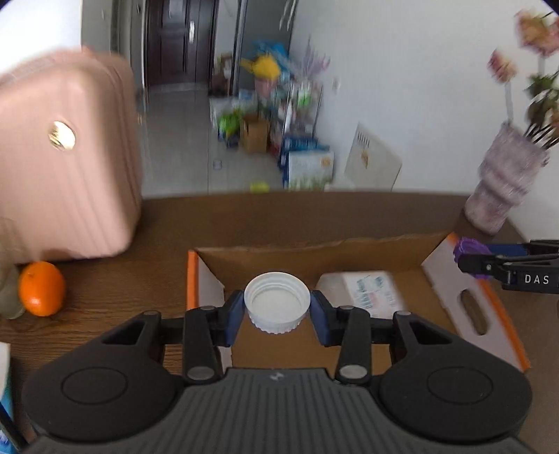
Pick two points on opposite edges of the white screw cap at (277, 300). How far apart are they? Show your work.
Real size: about 3.5 cm
Endpoints: (277, 272), (277, 334)
Size in pixels = 334 - 272 = 62 px
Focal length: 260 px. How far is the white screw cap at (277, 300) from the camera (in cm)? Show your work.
Depth = focal length * real size / size in pixels = 260 * 3.5 / 62 = 14.7 cm
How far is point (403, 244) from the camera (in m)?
0.301
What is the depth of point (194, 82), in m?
3.635
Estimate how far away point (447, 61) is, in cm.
66.8
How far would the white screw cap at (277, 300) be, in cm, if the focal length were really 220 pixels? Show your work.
Depth = focal length * real size / size in pixels = 220 * 3.5 / 62 = 12.4 cm
